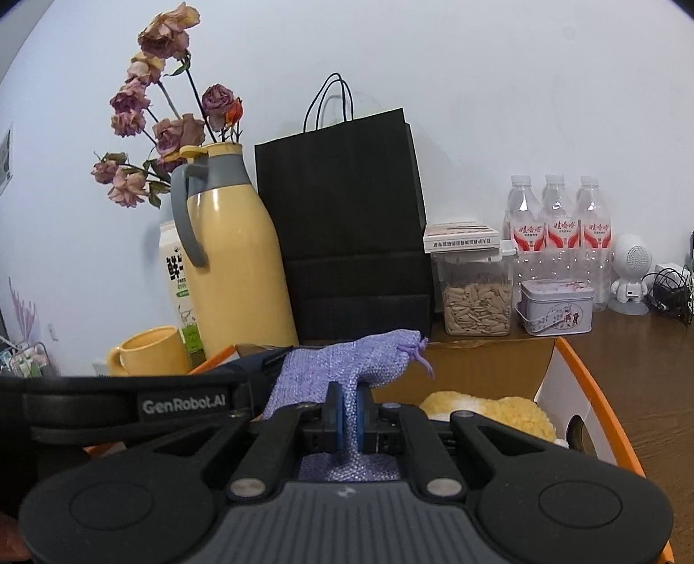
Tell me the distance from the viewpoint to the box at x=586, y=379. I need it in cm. 17.5cm
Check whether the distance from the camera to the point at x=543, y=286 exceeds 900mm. no
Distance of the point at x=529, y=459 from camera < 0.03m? no
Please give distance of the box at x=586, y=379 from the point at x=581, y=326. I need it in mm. 273mm
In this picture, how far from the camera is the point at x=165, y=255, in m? 0.508m
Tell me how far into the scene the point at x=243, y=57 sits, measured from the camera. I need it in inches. 22.3in
